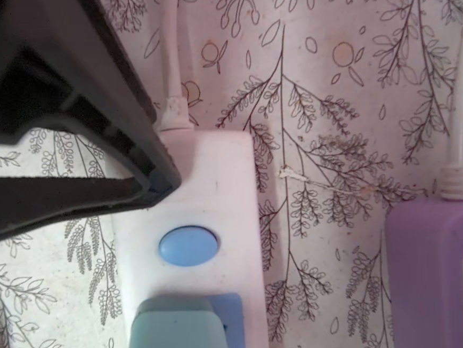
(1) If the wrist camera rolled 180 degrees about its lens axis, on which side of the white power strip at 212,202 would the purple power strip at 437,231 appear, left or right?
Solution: left
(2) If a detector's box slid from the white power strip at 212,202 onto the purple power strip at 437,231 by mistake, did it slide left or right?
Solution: right
